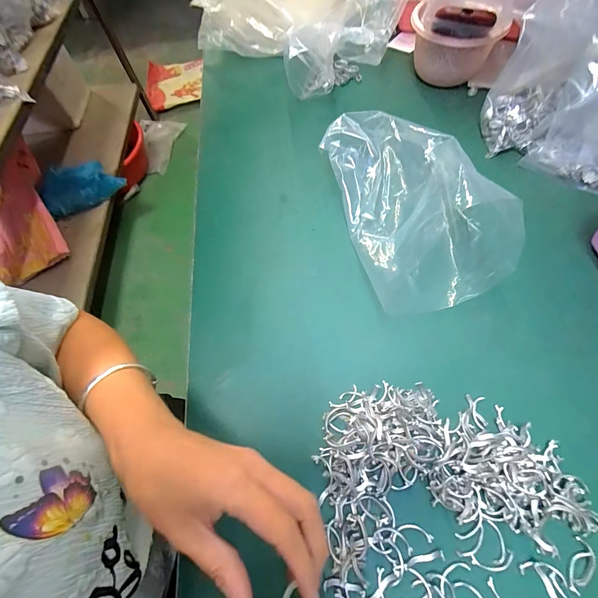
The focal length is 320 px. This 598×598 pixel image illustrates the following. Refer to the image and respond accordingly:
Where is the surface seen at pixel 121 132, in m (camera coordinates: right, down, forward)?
(-0.771, -0.720, 1.382)

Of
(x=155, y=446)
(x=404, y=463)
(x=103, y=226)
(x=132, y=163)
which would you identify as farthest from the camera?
(x=132, y=163)

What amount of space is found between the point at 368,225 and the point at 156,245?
1164 mm

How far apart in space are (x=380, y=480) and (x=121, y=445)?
0.222 m

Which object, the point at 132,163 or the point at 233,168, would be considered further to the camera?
the point at 132,163

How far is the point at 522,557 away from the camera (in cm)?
27.1

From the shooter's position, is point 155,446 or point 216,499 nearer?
point 216,499

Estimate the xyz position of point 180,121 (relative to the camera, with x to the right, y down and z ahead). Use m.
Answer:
(-0.598, -0.897, 1.616)

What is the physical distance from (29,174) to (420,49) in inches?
55.52

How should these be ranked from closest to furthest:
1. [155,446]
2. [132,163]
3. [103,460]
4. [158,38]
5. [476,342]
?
[155,446]
[103,460]
[476,342]
[132,163]
[158,38]

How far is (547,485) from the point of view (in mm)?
285

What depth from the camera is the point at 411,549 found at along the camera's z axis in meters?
0.277

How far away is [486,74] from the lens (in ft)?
1.785

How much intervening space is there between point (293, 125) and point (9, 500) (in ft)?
1.843

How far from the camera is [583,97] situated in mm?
409

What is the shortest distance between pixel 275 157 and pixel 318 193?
0.104m

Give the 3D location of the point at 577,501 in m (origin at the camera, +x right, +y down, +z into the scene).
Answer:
(0.244, 0.178, 0.280)

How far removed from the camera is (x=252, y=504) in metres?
0.172

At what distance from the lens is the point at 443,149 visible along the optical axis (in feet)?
1.169

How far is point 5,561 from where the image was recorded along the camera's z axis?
0.519 feet

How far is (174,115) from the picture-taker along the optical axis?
1.624 meters

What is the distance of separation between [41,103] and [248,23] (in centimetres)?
113.3

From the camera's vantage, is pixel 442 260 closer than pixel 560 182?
Yes
